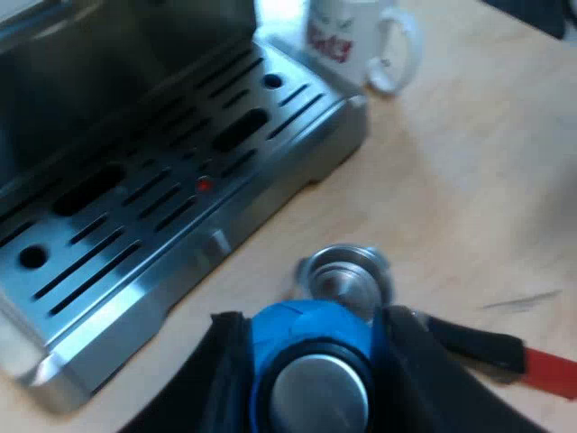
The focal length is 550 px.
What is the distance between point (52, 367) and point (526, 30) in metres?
0.566

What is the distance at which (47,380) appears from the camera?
30.7cm

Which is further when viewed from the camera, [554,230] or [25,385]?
[554,230]

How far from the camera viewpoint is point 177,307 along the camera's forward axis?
1.283ft

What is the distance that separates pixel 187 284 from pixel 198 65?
0.190m

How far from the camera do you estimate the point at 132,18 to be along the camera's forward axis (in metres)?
0.370

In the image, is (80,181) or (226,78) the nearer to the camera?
(80,181)

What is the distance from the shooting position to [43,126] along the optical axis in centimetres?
36.4

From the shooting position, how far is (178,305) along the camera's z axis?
0.392 metres

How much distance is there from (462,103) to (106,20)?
0.331m

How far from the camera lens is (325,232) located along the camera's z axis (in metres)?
0.435

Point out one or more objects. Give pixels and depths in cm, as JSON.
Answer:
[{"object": "blue tamper", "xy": [311, 347], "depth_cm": 10.1}, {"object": "white mug", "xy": [361, 41], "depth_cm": 47.9}, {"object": "drip tray", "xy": [153, 207], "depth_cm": 36.9}]

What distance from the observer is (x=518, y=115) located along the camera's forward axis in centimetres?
52.3

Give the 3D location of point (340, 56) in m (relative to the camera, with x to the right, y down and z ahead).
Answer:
(0.040, -0.156, 0.493)

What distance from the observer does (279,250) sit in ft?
1.387

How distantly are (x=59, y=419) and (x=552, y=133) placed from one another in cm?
46.9

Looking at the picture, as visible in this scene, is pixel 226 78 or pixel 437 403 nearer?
pixel 437 403

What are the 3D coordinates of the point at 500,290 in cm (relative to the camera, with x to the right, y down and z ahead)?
(15.5, 4.6, 41.5)
